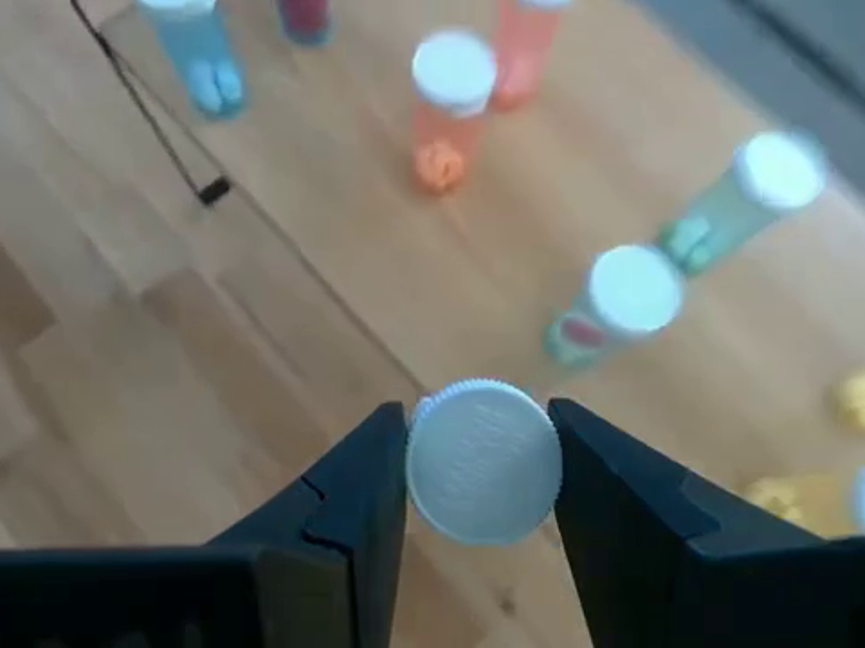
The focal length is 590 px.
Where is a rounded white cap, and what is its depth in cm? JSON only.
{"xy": [779, 162], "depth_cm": 17.9}
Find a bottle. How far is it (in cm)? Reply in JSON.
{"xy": [455, 60], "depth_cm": 18.2}
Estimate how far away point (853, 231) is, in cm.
25.0
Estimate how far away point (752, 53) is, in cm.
158.5
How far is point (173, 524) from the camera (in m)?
0.330
